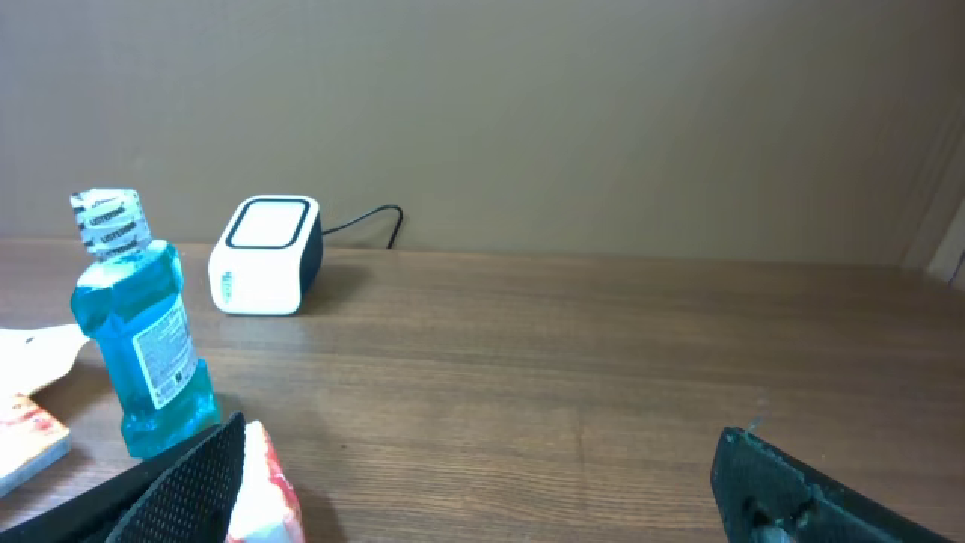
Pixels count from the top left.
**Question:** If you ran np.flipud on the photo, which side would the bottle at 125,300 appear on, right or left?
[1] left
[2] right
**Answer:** 1

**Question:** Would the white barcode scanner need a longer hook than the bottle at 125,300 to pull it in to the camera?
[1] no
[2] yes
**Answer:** 2

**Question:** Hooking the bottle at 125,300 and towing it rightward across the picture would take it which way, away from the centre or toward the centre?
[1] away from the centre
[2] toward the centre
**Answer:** 2

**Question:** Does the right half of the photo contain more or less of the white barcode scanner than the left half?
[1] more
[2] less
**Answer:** 2

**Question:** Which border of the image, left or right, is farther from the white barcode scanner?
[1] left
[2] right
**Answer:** 2

